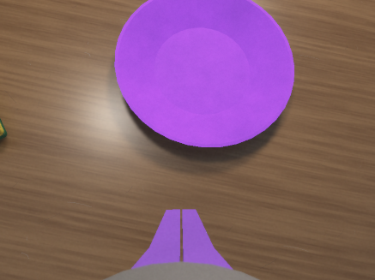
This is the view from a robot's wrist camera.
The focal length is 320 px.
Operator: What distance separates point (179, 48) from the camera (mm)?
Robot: 332 mm.
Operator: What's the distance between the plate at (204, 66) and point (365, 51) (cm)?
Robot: 18.1 cm.
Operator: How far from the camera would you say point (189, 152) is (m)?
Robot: 0.308 m.
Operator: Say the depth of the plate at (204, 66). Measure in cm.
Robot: 32.9 cm.
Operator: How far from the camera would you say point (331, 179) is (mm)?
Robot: 318 mm.
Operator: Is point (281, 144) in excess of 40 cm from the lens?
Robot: No.
